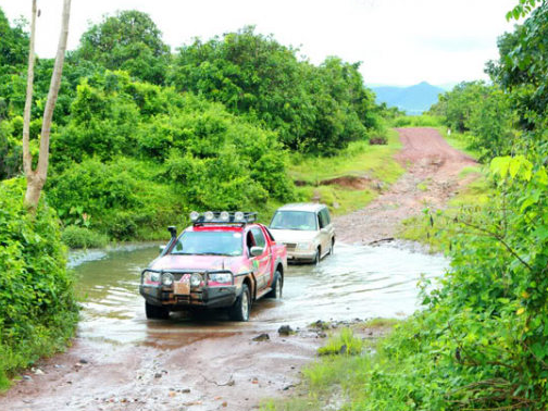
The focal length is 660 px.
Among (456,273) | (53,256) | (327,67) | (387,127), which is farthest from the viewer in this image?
(387,127)

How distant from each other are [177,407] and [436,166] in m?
42.0

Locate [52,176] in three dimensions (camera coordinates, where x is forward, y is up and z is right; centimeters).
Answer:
(2540, 109, -842)

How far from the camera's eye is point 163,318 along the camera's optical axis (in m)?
12.7

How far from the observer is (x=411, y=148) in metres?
56.2

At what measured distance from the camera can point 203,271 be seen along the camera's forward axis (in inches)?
454

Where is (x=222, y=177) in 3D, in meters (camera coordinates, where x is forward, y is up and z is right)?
(27.37, 1.15, -2.13)

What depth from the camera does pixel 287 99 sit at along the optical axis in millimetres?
36949

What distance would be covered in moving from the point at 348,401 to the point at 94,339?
5237mm

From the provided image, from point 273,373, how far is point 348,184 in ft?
97.4

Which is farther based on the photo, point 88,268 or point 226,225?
point 88,268

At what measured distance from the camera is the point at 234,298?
1170 cm

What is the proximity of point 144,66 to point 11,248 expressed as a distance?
112ft

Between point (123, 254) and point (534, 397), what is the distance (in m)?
18.1

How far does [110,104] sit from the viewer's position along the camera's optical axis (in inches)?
1115

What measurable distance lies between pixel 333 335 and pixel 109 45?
141ft

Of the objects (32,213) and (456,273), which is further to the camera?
(32,213)

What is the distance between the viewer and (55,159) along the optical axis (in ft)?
87.4

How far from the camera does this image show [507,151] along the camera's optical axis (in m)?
9.47

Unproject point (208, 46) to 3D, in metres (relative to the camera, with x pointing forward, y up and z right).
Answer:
(36.11, 8.65, -3.56)

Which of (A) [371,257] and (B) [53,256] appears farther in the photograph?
(A) [371,257]

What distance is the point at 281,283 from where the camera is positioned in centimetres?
1541

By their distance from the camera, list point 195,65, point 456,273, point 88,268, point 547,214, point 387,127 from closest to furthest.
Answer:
1. point 547,214
2. point 456,273
3. point 88,268
4. point 195,65
5. point 387,127
